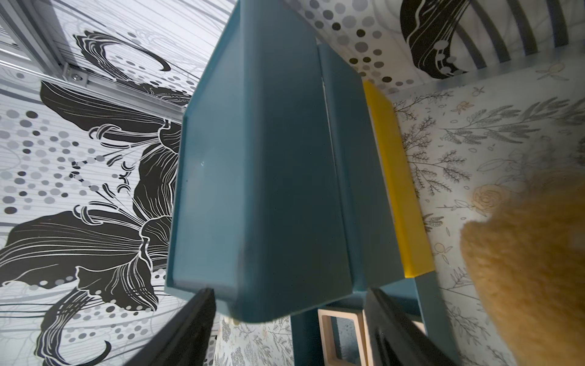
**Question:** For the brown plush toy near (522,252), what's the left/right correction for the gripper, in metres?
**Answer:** right by 0.110 m

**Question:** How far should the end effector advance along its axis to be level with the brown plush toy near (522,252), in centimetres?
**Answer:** 1.1 cm

